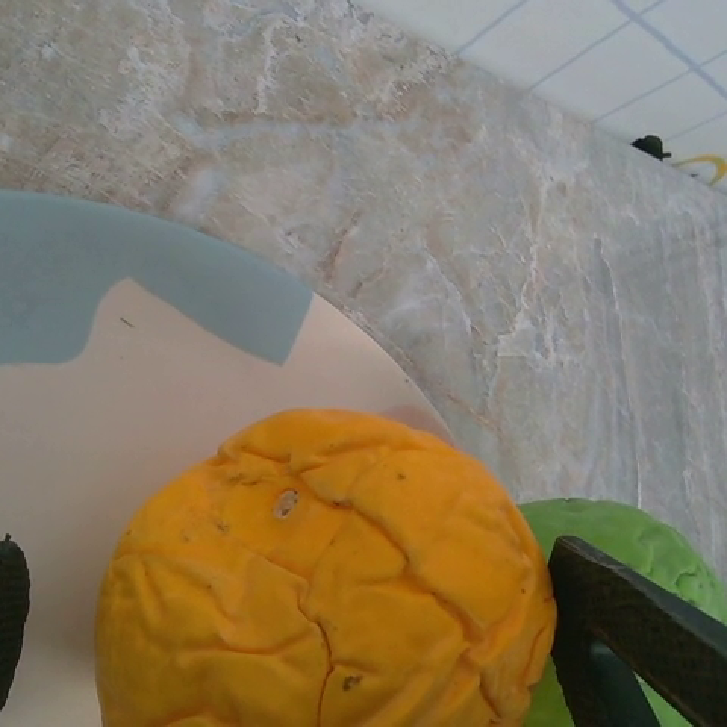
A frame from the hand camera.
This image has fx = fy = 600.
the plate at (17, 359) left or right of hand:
left
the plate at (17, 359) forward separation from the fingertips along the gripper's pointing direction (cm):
3
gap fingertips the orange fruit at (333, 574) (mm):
20
